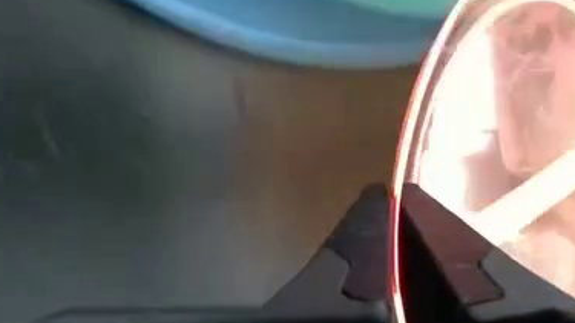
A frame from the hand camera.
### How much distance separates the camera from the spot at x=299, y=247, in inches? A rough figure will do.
Seen from the camera, the spot at x=299, y=247 lies at a depth of 7 in.

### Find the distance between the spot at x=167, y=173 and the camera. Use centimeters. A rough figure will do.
The distance from the camera to the spot at x=167, y=173 is 16 cm.

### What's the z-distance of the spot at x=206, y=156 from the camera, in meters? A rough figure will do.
The distance from the camera to the spot at x=206, y=156 is 0.16 m.

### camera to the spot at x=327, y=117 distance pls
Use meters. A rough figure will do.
The spot at x=327, y=117 lies at roughly 0.17 m from the camera.

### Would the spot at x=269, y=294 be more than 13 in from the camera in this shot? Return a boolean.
false

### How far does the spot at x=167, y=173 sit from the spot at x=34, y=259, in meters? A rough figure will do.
The Euclidean distance from the spot at x=34, y=259 to the spot at x=167, y=173 measures 0.04 m.

